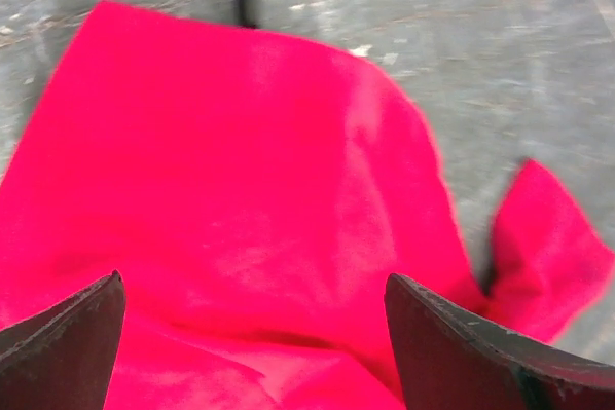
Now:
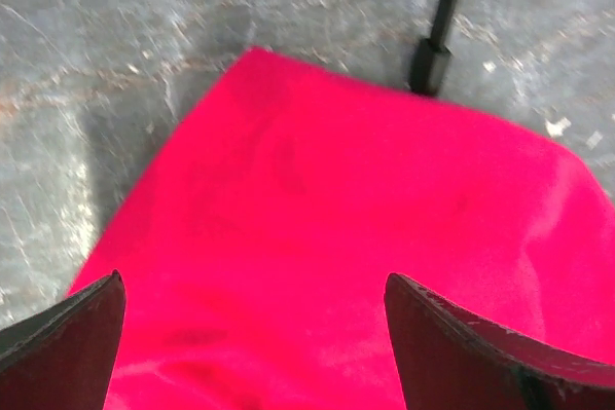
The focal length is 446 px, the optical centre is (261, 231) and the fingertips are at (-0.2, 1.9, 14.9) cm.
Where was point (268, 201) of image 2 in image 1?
[143, 132]
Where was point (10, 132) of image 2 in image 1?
out of view
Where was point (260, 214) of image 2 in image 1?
[138, 143]
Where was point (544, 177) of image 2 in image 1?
[359, 89]
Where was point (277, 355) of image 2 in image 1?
[180, 269]
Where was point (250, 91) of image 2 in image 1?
[109, 39]
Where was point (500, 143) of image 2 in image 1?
[318, 64]
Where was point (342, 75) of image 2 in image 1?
[184, 20]
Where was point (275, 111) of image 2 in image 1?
[134, 54]
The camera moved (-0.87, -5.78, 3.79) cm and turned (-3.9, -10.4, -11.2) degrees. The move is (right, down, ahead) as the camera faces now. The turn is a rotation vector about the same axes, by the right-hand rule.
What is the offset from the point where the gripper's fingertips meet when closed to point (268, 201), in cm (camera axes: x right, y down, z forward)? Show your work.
Same point in image 1: (143, 132)
Lens distortion: small
Corrected for the turn = (143, 132) rotated by (3.9, 10.4, 11.2) degrees = (249, 90)
Parallax in y = 90 - 201 = -111 px
Pixels from centre = 90 - 231 = -141 px
Depth = (focal length · move down - pixels from centre · move ahead) / parallax = (446 · (-5.78) - (-141) · 3.79) / (-111) = (-2577.88 - (-534.39)) / (-111) = -2043.49 / (-111) = 18.4 cm
Right of the camera = (x - centre x) · depth / focal length = (268 - 261) · 18.4 / 446 = 0.3 cm
Down from the camera = (y - centre y) · depth / focal length = (201 - 231) · 18.4 / 446 = -1.2 cm
Offset = (right, down, depth) - fingertips = (0.3, -1.2, 18.4) - (-0.2, 1.9, 14.9) = (0.5, -3.1, 3.5) cm
If I closed now, would that point be between the fingertips? no
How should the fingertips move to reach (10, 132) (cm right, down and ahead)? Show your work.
Same point in image 1: out of view, so can't triangulate
Estimated depth ≈ 16.2 cm
Right of the camera = (x - centre x) · depth / focal length = (10 - 261) · 16.2 / 446 = -9.1 cm
Down from the camera = (y - centre y) · depth / focal length = (132 - 231) · 16.2 / 446 = -3.6 cm
Offset = (right, down, depth) - fingertips = (-9.1, -3.6, 16.2) - (-0.2, 1.9, 14.9) = (-8.9, -5.5, 1.3) cm
If I closed now, would that point be between the fingertips? no
